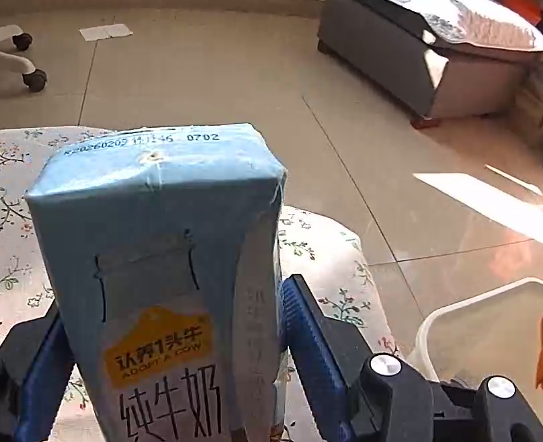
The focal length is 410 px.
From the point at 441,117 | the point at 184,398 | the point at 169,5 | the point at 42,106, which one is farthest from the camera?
the point at 169,5

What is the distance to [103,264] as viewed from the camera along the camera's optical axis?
3.11 inches

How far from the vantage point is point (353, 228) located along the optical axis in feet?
2.624

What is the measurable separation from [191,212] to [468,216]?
3.140 ft

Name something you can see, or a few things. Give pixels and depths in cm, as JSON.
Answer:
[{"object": "blue milk carton", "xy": [166, 295], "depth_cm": 8.5}]

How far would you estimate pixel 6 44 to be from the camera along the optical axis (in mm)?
1048

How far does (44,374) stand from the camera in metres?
0.073

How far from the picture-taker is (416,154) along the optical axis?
1044 millimetres

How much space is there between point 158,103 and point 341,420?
1.016 metres

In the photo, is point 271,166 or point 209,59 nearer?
point 271,166

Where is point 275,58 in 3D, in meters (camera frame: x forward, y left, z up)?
(1.310, -0.026, 0.536)

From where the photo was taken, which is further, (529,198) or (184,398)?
(529,198)

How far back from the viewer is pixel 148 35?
128.9 cm

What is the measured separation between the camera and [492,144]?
3.925ft

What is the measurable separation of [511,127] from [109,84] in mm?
1391

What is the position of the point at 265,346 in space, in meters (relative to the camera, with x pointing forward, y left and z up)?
(0.099, 0.001, -0.031)

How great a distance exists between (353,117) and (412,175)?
0.250 metres

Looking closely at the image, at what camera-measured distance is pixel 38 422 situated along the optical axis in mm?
66
